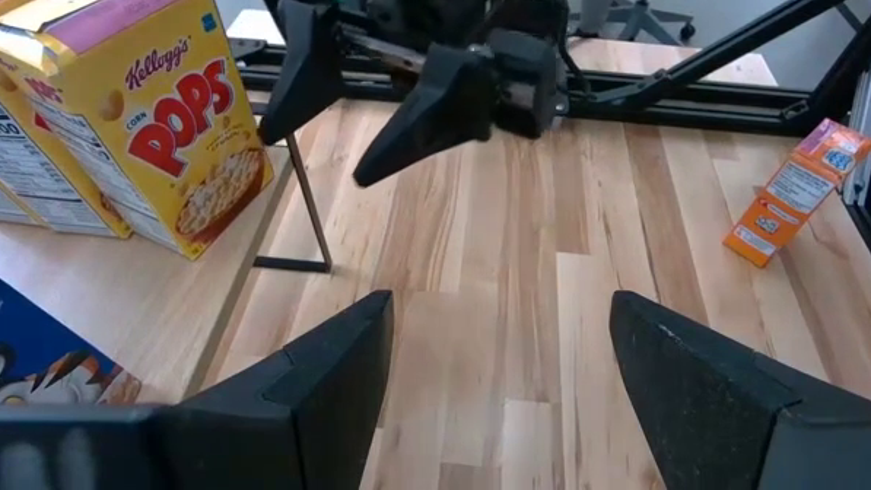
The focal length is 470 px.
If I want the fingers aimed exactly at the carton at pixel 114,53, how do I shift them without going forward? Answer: Left: 14.4 cm / up: 5.8 cm
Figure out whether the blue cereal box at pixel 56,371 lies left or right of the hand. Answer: Left
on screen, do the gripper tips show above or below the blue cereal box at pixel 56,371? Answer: Above
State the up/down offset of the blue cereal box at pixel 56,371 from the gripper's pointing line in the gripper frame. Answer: Down: 4.7 cm
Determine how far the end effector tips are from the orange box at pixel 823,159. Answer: About 37.8 cm
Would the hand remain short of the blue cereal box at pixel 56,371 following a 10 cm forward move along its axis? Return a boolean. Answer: False
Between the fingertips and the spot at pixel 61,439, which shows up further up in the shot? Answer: The fingertips
